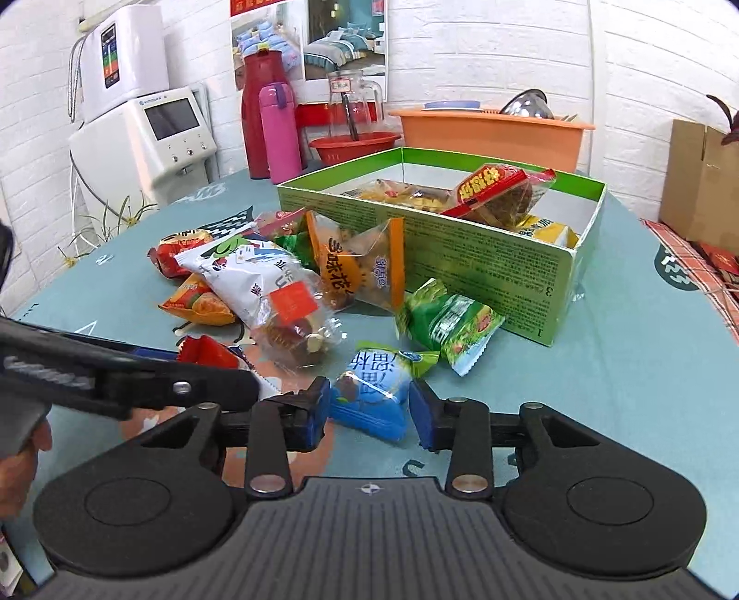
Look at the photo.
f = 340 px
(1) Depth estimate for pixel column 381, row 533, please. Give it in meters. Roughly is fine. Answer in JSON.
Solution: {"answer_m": 0.04}
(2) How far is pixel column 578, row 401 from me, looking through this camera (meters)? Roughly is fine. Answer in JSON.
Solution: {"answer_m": 0.16}
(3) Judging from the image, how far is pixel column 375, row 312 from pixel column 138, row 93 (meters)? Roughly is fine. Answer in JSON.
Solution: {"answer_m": 0.83}
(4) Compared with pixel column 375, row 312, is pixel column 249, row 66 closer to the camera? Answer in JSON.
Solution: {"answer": false}
